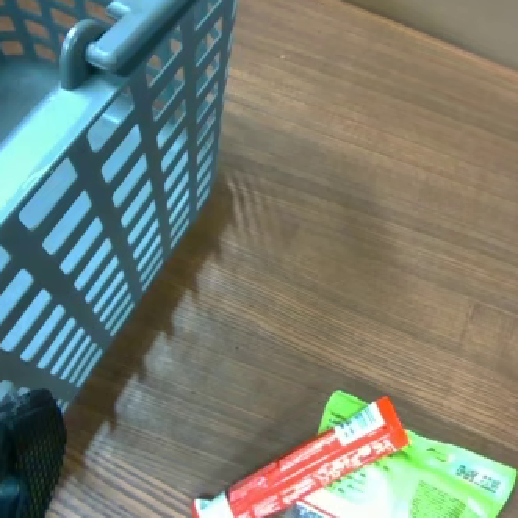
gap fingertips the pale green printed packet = 29 cm.
